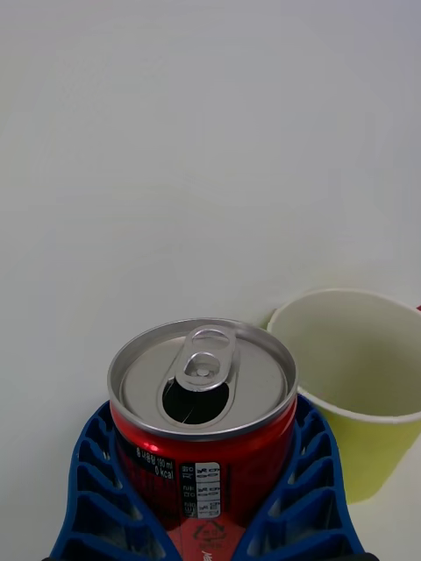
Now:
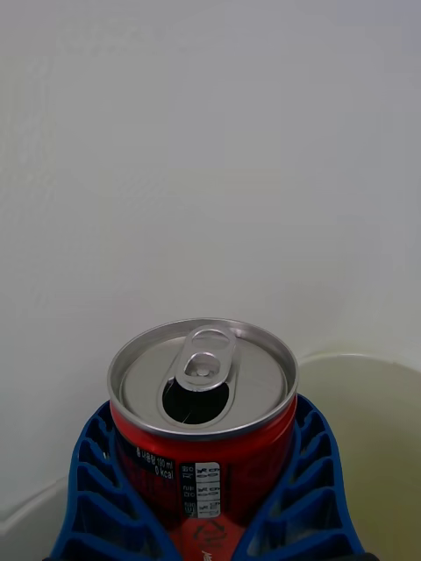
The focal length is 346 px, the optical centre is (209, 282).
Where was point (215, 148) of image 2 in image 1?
[226, 159]
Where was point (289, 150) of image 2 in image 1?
[274, 152]
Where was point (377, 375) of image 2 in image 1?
[354, 300]
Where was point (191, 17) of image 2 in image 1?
[206, 85]
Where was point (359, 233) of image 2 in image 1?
[331, 200]
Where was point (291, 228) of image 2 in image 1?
[280, 202]
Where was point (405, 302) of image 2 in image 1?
[376, 247]
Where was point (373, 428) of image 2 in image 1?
[354, 338]
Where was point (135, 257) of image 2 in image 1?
[183, 231]
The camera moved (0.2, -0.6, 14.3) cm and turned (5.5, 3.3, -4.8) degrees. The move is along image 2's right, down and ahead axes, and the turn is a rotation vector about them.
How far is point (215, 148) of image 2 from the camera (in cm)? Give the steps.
In image 1: (226, 159)
Lens distortion: small
Without the rotation = (226, 159) rotated by (-5.5, -3.3, 4.8) degrees = (214, 196)
Disparity in y = 196 - 148 = 48 px
Pixels from centre = 196 - 282 = -86 px
Depth = (focal length * move down - pixels from centre * move ahead) / disparity = (346 * (-0.6) - (-86) * 14.3) / 48 = (-207.6 - (-1229.8)) / 48 = 1022.2 / 48 = 21.3 cm
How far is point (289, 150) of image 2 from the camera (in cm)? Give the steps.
In image 1: (274, 152)
Lens distortion: small
Without the rotation = (274, 152) rotated by (-5.5, -3.3, 4.8) degrees = (261, 194)
Disparity in y = 194 - 150 = 44 px
Pixels from centre = 194 - 282 = -88 px
Depth = (focal length * move down - pixels from centre * move ahead) / disparity = (346 * (-0.6) - (-88) * 14.3) / 44 = (-207.6 - (-1258.4)) / 44 = 1050.8 / 44 = 23.9 cm
